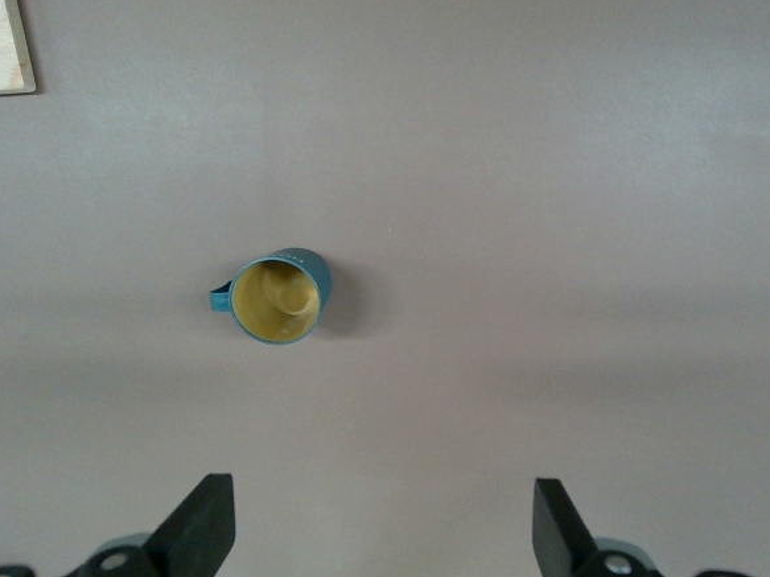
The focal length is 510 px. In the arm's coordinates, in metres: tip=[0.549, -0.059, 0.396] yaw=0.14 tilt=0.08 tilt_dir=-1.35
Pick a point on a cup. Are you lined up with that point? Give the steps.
Cup: at (276, 295)
Spot straight below the gripper: (405, 285)
Error right in the image ≈ -0.137 m
Error up in the image ≈ -0.007 m
Image right, in the arm's axes = (cos(yaw), sin(yaw)) = (cos(0.14), sin(0.14)) = (0.990, 0.140)
Image up, in the arm's axes = (-sin(yaw), cos(yaw)) = (-0.140, 0.990)
Move = error right × image right + error up × image up = -0.137 × (0.990, 0.140) + (-0.007) × (-0.140, 0.990) = (-0.135, -0.026) m
Target = tip + move = (0.549, -0.059) + (-0.135, -0.026) = (0.414, -0.085) m
Length of the move = √((-0.135)² + (-0.026)²) = 0.137 m
Lined up (within 0.02 m)? 0.137 ≥ 0.02, so no
